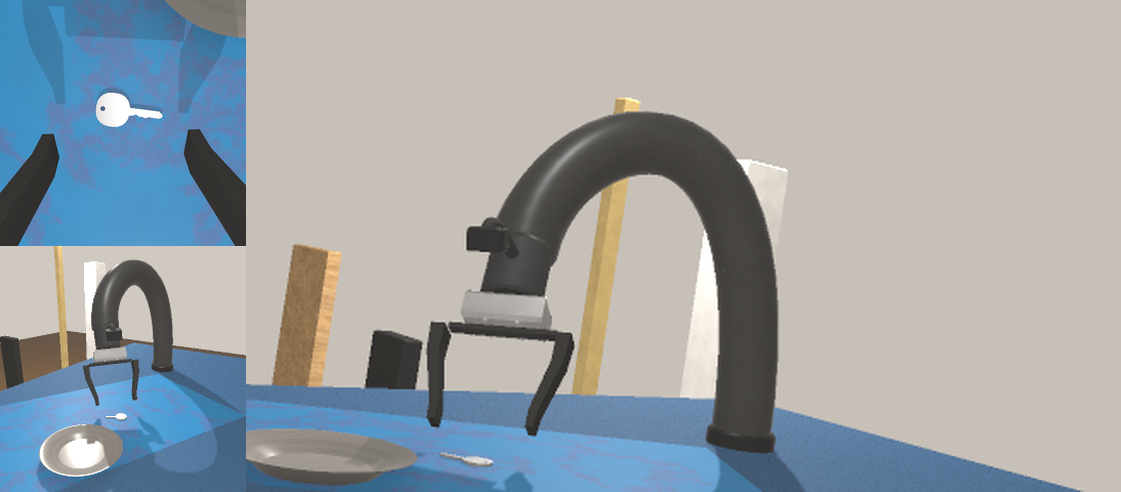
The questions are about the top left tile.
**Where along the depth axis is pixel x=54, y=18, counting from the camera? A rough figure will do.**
approximately 8 in

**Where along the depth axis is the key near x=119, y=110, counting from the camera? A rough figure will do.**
approximately 8 in

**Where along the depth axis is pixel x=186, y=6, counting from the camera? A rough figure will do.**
approximately 7 in

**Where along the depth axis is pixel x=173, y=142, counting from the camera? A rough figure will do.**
approximately 8 in

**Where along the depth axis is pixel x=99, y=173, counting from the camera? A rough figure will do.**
approximately 8 in

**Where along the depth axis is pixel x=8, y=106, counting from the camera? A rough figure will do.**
approximately 8 in

